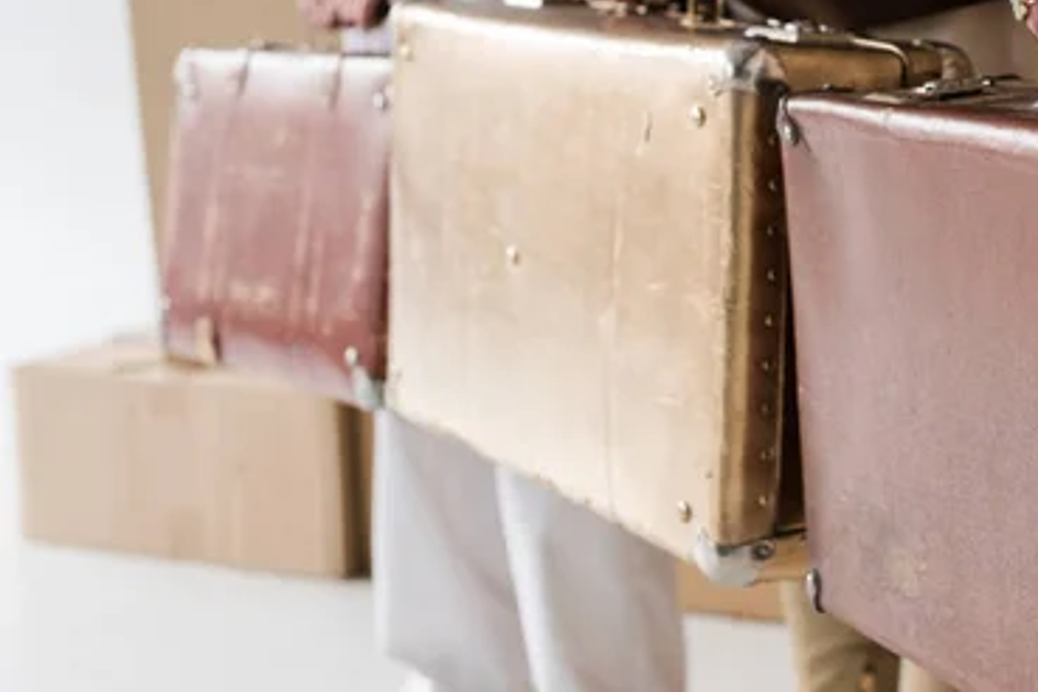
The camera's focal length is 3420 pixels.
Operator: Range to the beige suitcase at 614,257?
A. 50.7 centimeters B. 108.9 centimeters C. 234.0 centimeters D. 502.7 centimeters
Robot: C
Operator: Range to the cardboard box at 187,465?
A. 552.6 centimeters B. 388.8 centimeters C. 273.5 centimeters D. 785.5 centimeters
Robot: B
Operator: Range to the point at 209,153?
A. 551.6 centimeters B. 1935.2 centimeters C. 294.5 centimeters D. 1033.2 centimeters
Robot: C
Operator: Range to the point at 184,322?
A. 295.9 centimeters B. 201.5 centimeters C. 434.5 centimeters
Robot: A
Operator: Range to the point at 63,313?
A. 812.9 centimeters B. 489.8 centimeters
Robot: B
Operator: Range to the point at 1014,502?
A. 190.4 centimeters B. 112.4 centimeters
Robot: A
